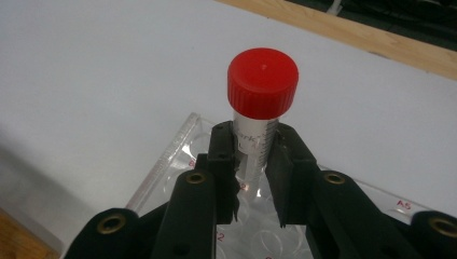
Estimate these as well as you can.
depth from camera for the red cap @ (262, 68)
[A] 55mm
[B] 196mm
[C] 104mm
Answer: [A]
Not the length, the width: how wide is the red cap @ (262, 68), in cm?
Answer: 1.5cm
